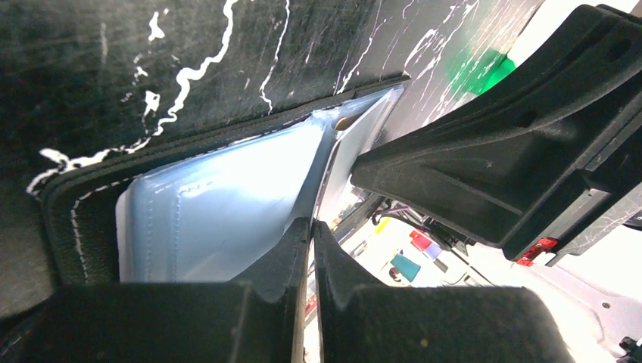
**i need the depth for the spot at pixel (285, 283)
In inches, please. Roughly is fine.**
3 inches.

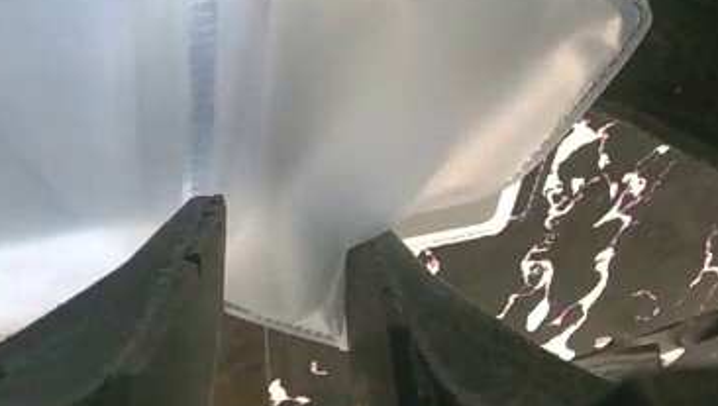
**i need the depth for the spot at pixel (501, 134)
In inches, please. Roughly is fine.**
5 inches.

